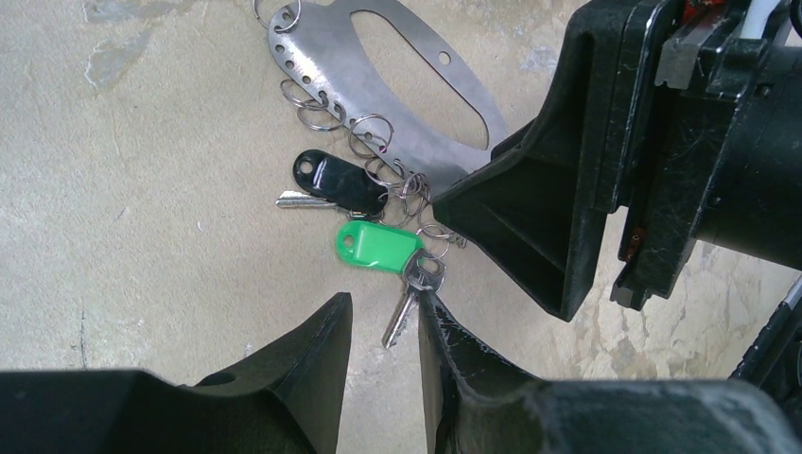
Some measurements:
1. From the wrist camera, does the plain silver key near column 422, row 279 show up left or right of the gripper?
The answer is right.
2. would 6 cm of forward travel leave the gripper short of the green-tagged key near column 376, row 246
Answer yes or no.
No.
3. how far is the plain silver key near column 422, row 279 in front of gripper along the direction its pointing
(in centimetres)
Approx. 4.5 cm.
